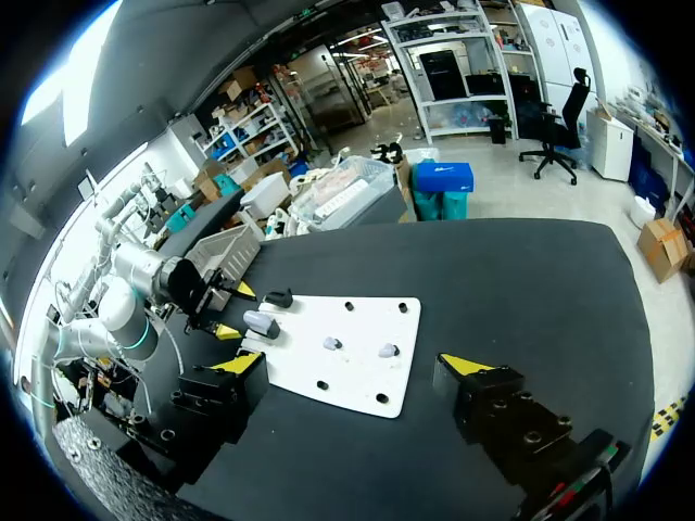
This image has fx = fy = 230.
The direct distance between the surface at x=176, y=144 and the surface at x=209, y=220 works out to 164 inches.
The surface at x=308, y=164 and the surface at x=532, y=360 sit about 144 inches from each other.
The estimated depth of the surface at x=450, y=417 from the camera is 8 inches.
The estimated depth of the surface at x=176, y=144 from the camera is 126 inches.
The surface at x=450, y=417 and the surface at x=409, y=213 are 40 inches apart.
Judging by eye, the surface at x=532, y=360 is 7 inches from the camera.
